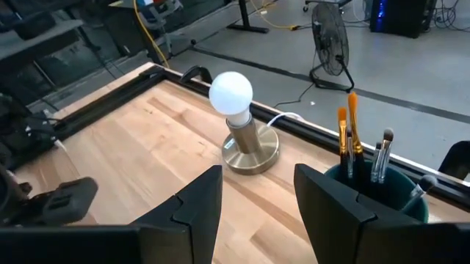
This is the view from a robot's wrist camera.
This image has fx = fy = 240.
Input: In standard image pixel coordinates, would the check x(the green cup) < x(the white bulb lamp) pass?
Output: no
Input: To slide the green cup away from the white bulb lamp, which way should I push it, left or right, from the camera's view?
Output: right
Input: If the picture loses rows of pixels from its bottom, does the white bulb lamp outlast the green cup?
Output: yes
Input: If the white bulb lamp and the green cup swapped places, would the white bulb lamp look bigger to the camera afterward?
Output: yes
